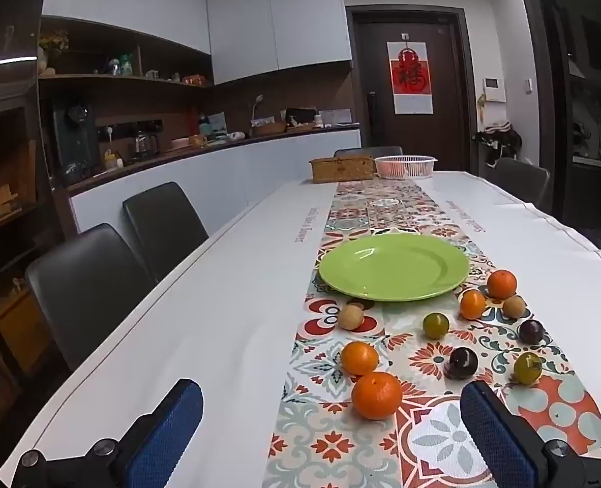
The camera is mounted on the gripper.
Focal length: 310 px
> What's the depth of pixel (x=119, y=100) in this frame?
1.509 m
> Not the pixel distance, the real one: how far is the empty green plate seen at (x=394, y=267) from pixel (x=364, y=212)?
0.353 m
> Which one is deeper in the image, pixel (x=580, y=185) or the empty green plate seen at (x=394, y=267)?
pixel (x=580, y=185)
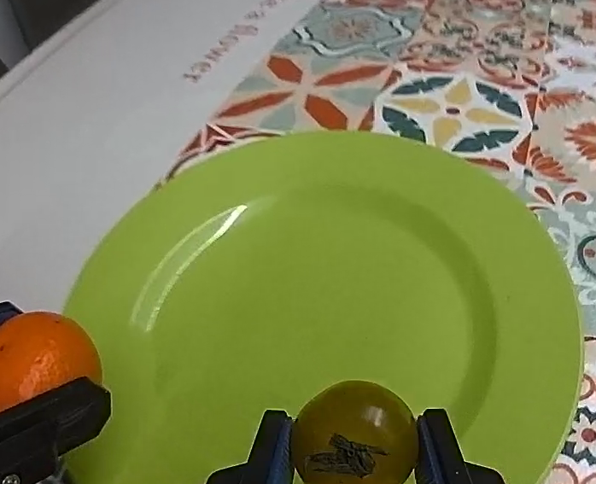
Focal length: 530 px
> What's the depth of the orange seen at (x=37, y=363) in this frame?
0.129 m
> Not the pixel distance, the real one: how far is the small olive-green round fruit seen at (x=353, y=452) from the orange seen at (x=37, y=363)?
0.087 m
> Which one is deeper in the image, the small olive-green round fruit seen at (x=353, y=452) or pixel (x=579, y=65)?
pixel (x=579, y=65)
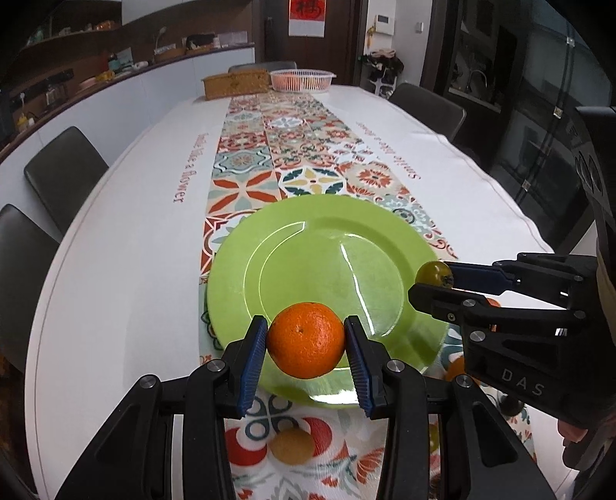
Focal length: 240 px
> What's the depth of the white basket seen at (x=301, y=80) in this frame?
0.710 m
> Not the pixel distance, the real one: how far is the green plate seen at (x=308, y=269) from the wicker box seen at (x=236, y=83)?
0.869 m
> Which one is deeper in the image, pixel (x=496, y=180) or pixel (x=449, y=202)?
pixel (x=496, y=180)
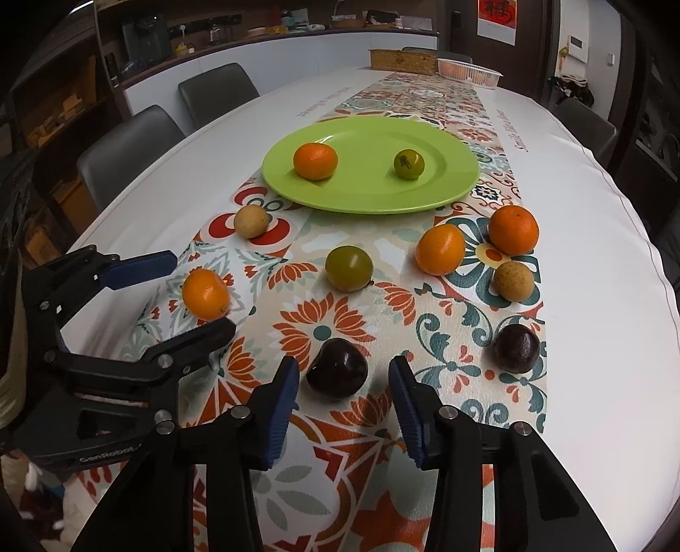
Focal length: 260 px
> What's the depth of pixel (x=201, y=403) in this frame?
0.127 m
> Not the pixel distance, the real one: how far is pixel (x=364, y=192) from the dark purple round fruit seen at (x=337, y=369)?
0.157 m
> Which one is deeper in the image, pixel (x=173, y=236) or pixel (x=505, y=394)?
pixel (x=173, y=236)
